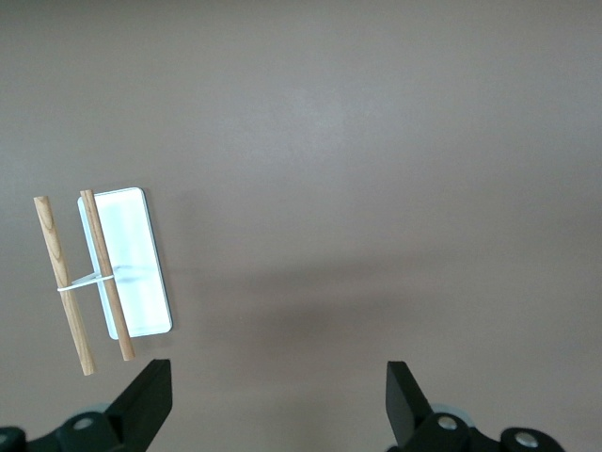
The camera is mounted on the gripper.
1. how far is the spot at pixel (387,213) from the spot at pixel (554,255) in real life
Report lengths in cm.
Approximately 26.9 centimeters.
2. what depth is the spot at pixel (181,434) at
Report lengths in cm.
The depth is 63.0 centimeters.
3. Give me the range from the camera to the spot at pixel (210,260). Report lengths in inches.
Depth: 23.0 inches.
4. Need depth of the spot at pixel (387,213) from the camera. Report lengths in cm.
It's 56.3 centimeters away.
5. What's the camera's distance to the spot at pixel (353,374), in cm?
Its depth is about 60.1 centimeters.
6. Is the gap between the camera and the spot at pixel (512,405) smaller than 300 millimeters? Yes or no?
no
